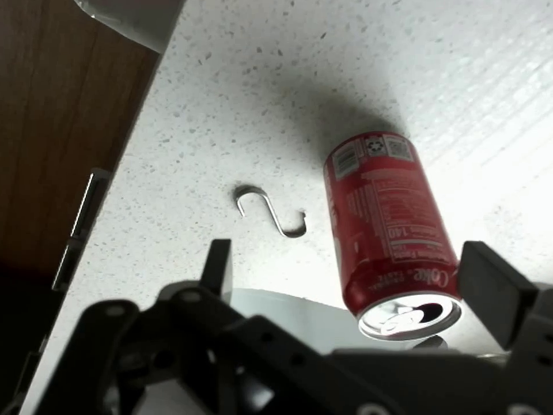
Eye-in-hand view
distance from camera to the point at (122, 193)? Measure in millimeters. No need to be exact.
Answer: 316
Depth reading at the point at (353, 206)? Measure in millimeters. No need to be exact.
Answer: 246
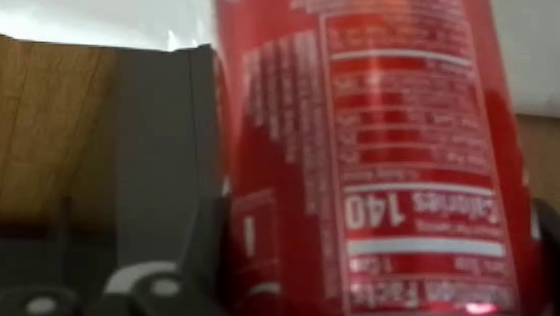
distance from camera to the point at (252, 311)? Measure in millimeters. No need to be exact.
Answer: 133
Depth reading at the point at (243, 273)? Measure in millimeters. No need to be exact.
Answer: 137
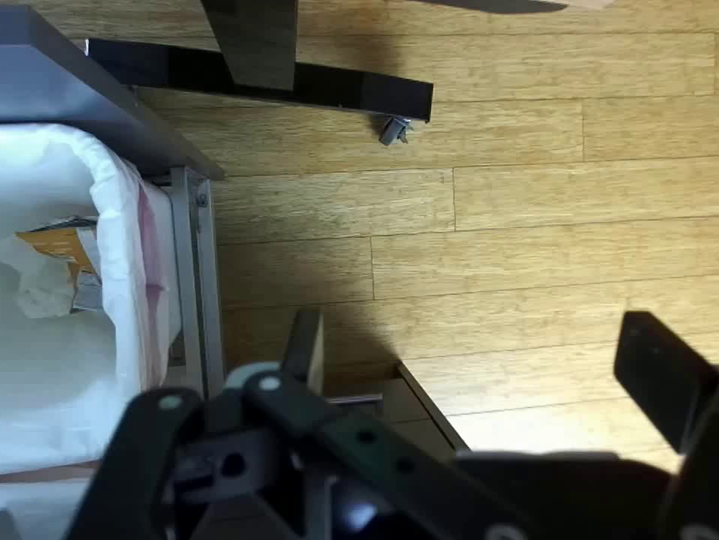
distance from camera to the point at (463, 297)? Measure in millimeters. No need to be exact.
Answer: 1265
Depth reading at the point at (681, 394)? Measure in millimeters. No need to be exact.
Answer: 128
